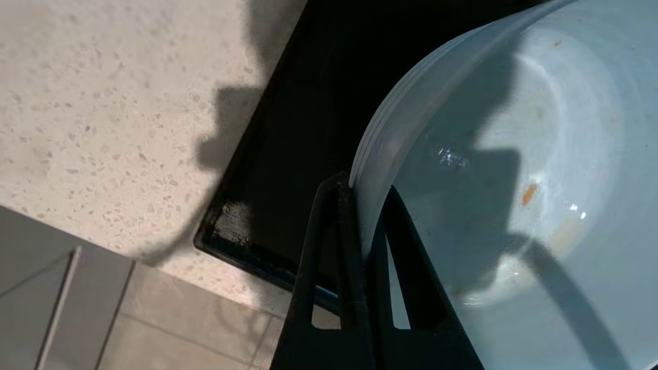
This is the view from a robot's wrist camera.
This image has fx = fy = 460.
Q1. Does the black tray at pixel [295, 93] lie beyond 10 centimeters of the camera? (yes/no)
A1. yes

